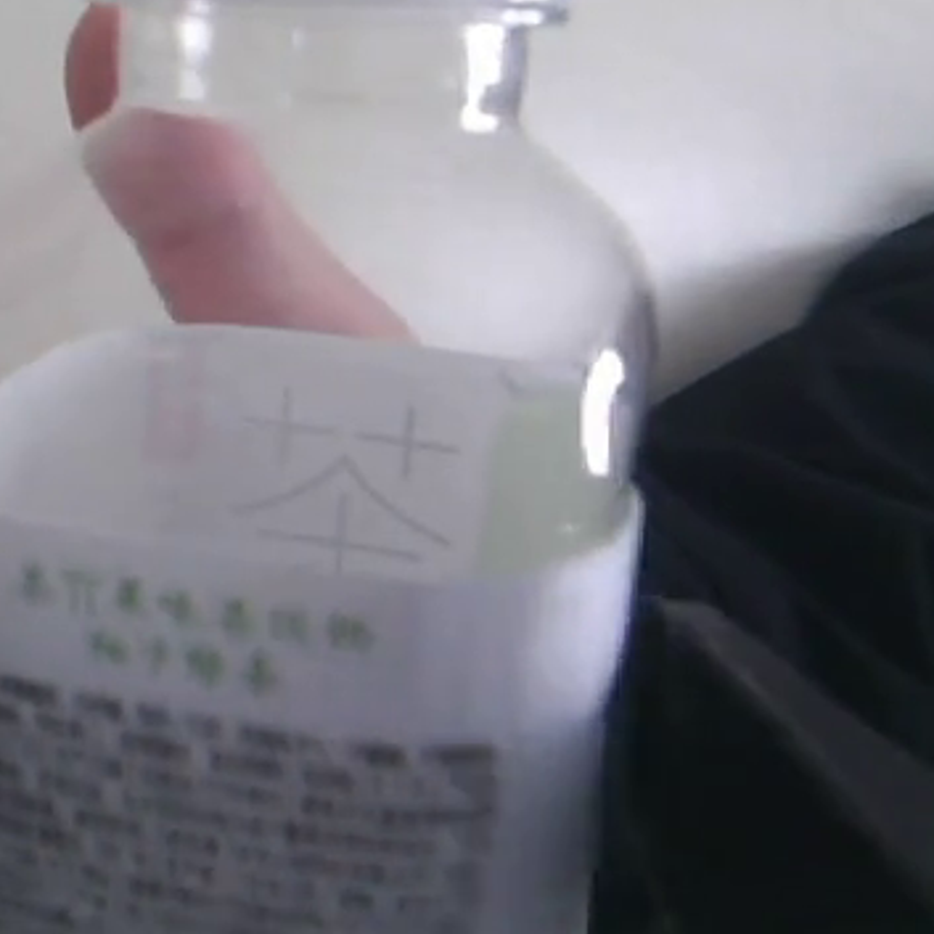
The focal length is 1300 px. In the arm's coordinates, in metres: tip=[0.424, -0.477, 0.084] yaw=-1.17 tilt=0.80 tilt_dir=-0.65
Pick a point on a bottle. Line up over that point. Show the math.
Bottle: pixel (281, 644)
Going straight down, the gripper lands at: (293, 693)
Gap right in the picture ≈ -0.020 m
Gap up in the picture ≈ 0.011 m
Picture right, in the arm's axes = (cos(yaw), sin(yaw)) = (cos(-1.17), sin(-1.17)) = (0.390, -0.921)
Picture up, in the arm's axes = (-sin(yaw), cos(yaw)) = (0.921, 0.390)
Move = gap right * picture right + gap up * picture up = -0.020 * (0.390, -0.921) + 0.011 * (0.921, 0.390) = (0.002, 0.023) m
New position = tip + move = (0.424, -0.477) + (0.002, 0.023) = (0.426, -0.454) m
Distance to move = sqrt(0.002^2 + 0.023^2) = 0.023 m
Lined up before the move (within 0.02 m)? 0.023 >= 0.02, so no
